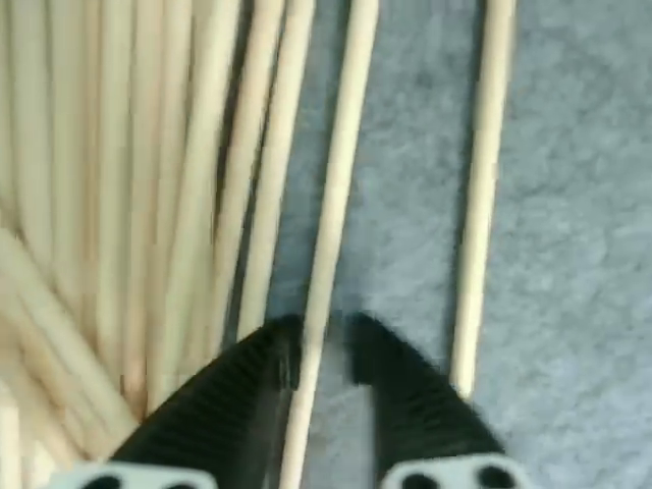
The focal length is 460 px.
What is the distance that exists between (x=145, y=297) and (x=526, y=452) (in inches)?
5.35

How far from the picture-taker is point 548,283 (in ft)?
0.465

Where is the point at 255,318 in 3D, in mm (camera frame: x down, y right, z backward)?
(23, -26, -145)

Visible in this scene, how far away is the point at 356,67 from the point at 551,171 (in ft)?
0.207

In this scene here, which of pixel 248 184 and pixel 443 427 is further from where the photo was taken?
pixel 248 184

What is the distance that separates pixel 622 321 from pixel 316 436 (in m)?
0.106

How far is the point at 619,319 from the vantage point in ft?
0.478

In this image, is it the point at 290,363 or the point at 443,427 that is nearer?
the point at 443,427

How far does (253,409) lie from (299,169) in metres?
0.070

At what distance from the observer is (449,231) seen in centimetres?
14.0

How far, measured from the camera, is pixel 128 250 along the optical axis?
134mm

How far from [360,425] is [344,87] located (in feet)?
0.356

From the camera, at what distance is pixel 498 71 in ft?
0.406

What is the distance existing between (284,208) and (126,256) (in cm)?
4.8

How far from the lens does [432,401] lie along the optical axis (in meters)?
0.094

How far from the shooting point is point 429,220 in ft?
0.454

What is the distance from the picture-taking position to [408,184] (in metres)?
0.135

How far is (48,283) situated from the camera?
0.439ft

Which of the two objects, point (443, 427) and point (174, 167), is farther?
point (174, 167)

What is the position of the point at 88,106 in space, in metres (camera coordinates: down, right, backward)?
(-0.035, -0.064, -0.118)

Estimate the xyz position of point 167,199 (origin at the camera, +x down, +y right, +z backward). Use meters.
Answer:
(-0.013, -0.049, -0.132)
